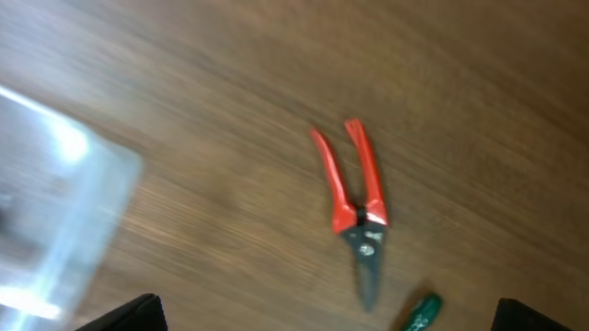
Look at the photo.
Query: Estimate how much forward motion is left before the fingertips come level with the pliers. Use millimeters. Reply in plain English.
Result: About 195 mm along the axis.
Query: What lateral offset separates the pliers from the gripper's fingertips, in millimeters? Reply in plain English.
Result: Just about 26 mm to the right.
